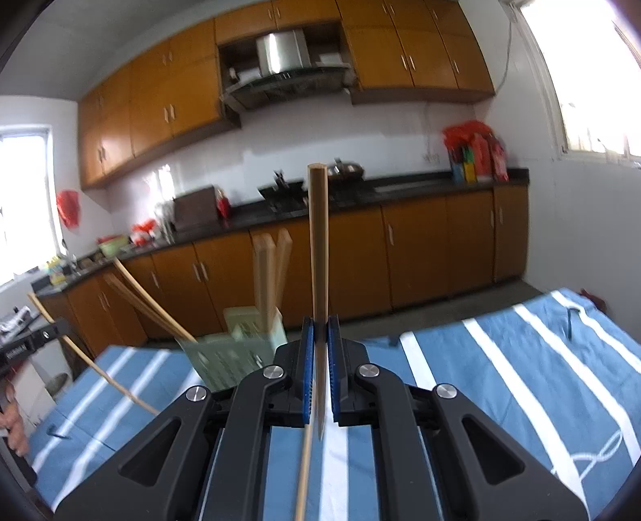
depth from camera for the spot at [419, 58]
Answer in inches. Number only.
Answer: 47.9
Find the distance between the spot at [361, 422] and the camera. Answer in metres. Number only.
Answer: 0.063
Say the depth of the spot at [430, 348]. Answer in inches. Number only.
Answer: 14.7
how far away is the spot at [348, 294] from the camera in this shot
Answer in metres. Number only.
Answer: 1.506
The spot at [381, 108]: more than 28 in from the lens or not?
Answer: yep
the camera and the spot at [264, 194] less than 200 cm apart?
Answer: yep
